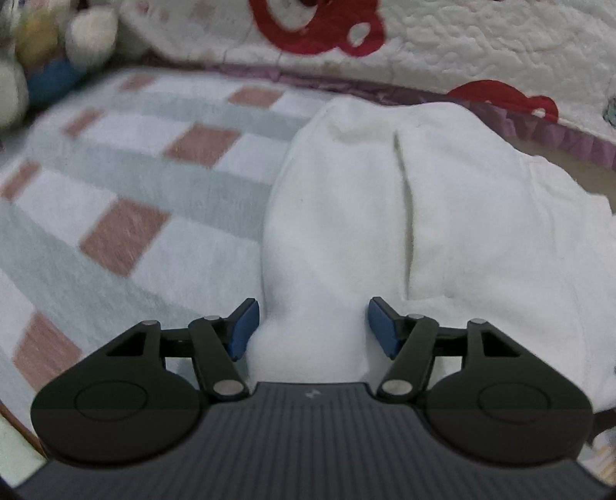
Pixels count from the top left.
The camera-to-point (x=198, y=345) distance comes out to 82 mm.
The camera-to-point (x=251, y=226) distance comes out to 224 mm.
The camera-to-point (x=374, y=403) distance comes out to 54 mm.
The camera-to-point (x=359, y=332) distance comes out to 133 mm.
